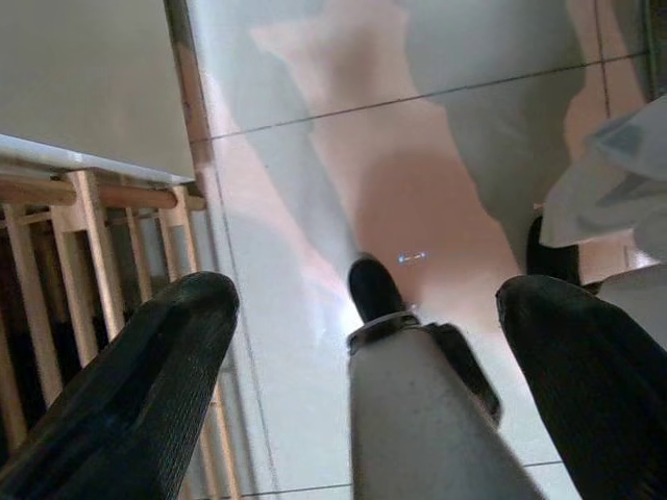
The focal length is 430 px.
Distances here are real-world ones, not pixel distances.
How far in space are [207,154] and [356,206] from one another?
9.63 inches

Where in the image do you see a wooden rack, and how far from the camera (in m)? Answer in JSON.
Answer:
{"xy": [72, 261], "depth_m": 0.362}

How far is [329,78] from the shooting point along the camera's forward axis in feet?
2.017

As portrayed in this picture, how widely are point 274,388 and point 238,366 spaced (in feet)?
0.225

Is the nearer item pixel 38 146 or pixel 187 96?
pixel 38 146

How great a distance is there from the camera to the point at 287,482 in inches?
26.54

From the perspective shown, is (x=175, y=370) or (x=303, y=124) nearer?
(x=175, y=370)

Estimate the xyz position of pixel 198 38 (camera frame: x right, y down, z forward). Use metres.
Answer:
(-0.212, -0.323, 0.631)

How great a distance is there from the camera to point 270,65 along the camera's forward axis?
2.045ft

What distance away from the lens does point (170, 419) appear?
0.069 m

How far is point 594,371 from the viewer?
0.229 ft

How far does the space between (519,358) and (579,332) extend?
0.027 metres

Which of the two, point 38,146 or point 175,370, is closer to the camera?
point 175,370

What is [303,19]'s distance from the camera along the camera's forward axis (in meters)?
0.610

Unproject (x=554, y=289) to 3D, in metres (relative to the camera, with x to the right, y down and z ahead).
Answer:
(0.045, 0.008, 0.087)

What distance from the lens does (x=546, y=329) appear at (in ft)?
0.273

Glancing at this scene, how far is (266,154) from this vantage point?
0.641 meters

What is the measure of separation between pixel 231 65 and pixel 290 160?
0.553 ft
